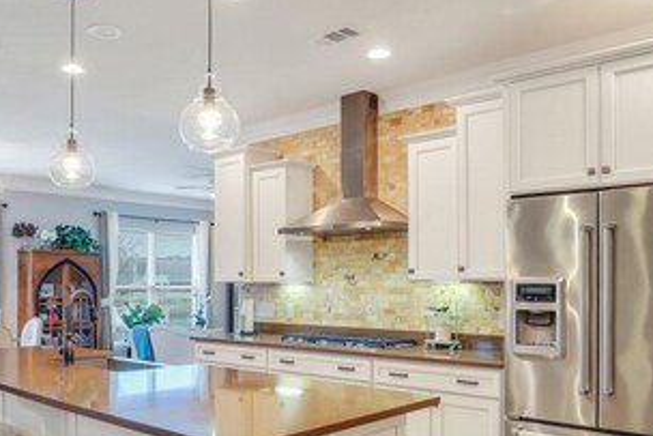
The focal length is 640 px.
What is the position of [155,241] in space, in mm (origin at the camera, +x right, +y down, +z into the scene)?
(-2746, 384, 9868)

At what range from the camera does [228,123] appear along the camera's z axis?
2.71 m

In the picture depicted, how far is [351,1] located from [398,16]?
35cm

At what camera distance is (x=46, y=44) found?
3.73 meters

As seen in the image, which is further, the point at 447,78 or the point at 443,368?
the point at 447,78

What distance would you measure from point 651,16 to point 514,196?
1241 millimetres

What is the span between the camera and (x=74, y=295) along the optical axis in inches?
117

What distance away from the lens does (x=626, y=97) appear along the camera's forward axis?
3.44 metres

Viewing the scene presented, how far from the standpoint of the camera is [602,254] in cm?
333

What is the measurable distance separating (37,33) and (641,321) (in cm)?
351

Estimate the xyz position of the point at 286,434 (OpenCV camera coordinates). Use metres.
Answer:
(-0.12, 0.63, 1.80)

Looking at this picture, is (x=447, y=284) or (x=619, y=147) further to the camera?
(x=447, y=284)

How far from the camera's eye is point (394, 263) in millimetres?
4923

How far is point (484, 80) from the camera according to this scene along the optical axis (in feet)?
15.1

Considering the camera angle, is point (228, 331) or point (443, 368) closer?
point (443, 368)

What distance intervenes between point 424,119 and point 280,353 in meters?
2.02

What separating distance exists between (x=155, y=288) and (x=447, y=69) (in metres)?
6.56

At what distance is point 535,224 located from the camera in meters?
3.55

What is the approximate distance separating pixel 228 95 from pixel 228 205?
1043 mm

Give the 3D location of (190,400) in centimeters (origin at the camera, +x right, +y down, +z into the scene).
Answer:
(-52, 69, 230)

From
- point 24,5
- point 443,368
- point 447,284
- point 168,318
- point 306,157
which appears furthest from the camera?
point 168,318

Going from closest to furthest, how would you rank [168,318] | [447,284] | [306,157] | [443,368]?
[443,368] → [447,284] → [306,157] → [168,318]

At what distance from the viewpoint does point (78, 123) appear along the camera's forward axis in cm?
556
